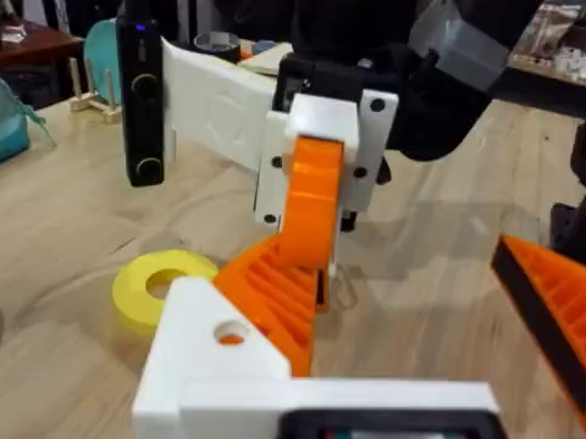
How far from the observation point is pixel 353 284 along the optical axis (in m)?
0.41

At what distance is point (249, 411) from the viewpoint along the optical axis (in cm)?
9.7

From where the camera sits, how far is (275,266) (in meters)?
0.17

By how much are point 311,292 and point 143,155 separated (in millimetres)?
214

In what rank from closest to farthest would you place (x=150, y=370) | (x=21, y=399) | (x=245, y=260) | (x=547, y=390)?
(x=150, y=370), (x=245, y=260), (x=21, y=399), (x=547, y=390)

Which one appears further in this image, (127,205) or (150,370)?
(127,205)

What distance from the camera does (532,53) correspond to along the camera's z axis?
155.8 cm

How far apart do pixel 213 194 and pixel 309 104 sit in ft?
1.03

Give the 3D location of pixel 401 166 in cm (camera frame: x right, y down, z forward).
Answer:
(14.6, -7.2, 60.5)

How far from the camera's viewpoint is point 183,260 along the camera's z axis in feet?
1.29

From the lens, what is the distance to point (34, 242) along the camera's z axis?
42.2cm

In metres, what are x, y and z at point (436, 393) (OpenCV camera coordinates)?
(0.032, 0.039, 0.100)

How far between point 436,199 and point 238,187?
0.24 metres

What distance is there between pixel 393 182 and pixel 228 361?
0.48 meters

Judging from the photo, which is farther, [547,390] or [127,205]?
[127,205]

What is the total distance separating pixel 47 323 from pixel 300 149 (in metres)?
0.28

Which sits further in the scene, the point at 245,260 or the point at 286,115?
the point at 286,115

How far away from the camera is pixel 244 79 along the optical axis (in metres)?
0.26

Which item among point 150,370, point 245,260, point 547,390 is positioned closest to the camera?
point 150,370

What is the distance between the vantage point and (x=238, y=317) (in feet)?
0.44

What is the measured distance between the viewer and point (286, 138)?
0.617ft

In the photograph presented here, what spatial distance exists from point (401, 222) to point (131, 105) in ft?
1.03

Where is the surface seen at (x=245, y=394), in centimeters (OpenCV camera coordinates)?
(-1.1, 3.9, 9.9)
